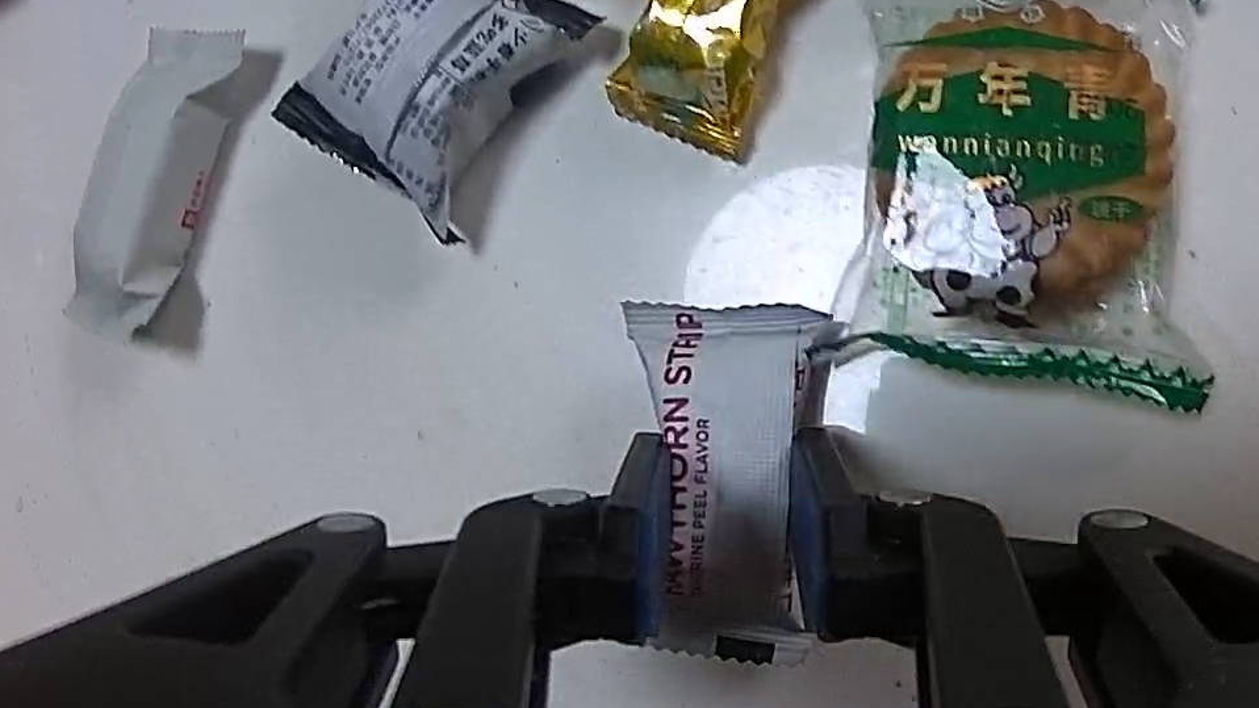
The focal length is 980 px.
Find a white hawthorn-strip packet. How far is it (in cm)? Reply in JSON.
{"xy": [723, 373], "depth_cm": 14.9}
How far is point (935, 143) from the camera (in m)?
0.153
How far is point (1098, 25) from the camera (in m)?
0.150
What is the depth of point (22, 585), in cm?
22.1
